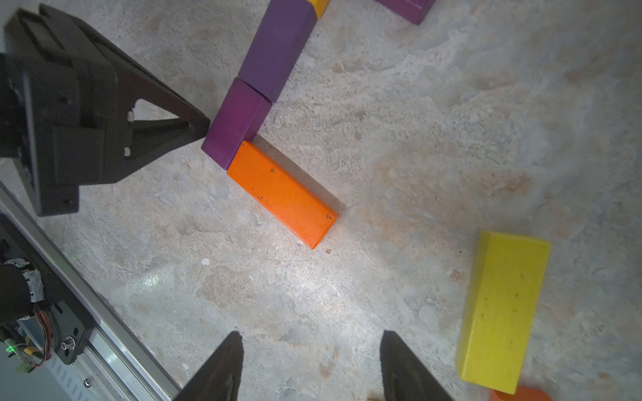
Report the point-to-point distance between the orange block at [268, 182] and the dark purple block at [288, 21]. Give it in cm.
10.6

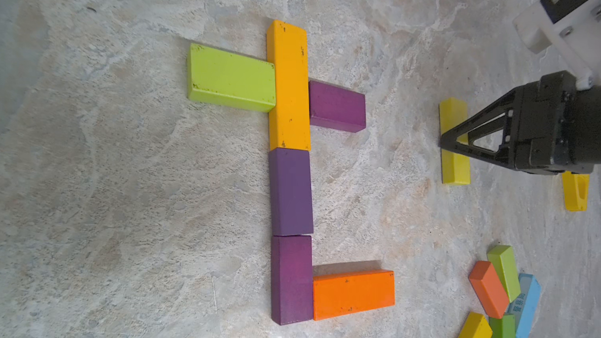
Report the point-to-point distance between the rectangular yellow block at [287, 38] and the dark purple block at [337, 105]. Give it in cm.
6.1

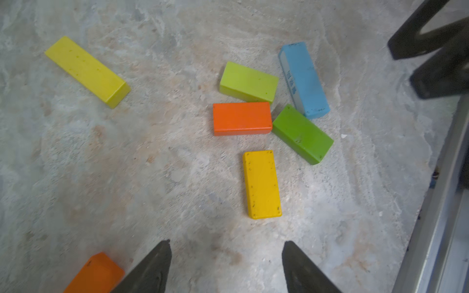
Report the point-to-point distance between the rectangular yellow block at [66, 53] and the lemon-yellow block at [245, 82]. Give it in cm.
18.5

